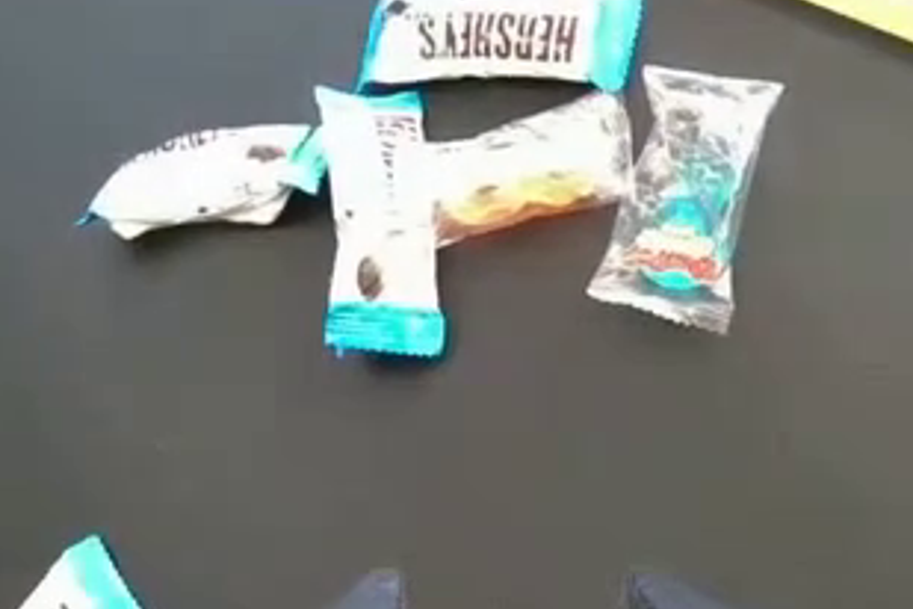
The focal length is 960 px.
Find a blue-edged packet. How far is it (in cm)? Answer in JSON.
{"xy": [556, 33], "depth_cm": 28.5}
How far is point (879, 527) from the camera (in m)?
0.23
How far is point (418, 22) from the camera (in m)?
0.30
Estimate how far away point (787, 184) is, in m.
0.27
